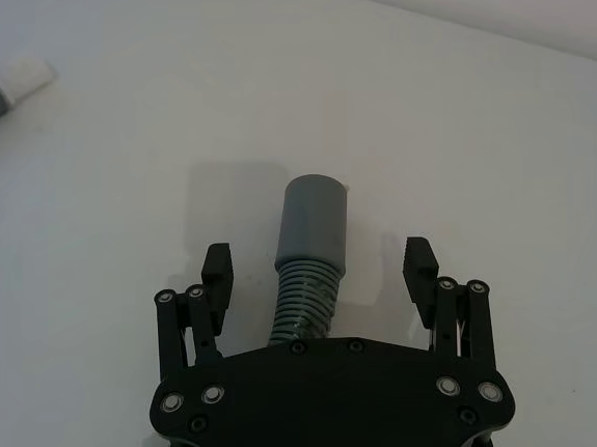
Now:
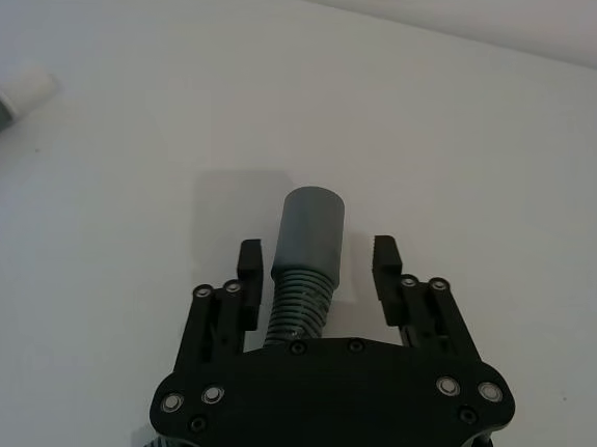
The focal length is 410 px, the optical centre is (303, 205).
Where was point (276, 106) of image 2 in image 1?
[278, 96]
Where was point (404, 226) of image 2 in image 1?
[409, 219]
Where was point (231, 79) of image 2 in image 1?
[232, 68]
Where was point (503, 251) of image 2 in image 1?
[509, 245]
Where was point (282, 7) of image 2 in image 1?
out of view
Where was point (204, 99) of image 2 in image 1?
[204, 88]
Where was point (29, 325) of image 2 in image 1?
[25, 318]
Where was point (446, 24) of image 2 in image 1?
[452, 13]
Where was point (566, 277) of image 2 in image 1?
[574, 272]
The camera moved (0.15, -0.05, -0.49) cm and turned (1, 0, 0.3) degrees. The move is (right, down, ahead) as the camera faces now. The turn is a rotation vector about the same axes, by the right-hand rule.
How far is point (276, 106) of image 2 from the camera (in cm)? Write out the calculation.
Match in image 1: (278, 96)
Lens distortion: small
With the camera's turn undone = (278, 96) rotated by (-1, 0, -0.3) degrees = (278, 104)
Disparity in x = 278 − 276 = 2 px, too small to triangulate
Depth by eye ≈ 26.2 cm
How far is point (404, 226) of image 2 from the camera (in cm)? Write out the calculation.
Match in image 1: (409, 219)
Lens distortion: small
With the camera's turn undone = (409, 219) rotated by (-1, 0, -0.3) degrees = (409, 226)
Disparity in x = 409 − 404 = 5 px, too small to triangulate
Depth by eye ≈ 21.2 cm
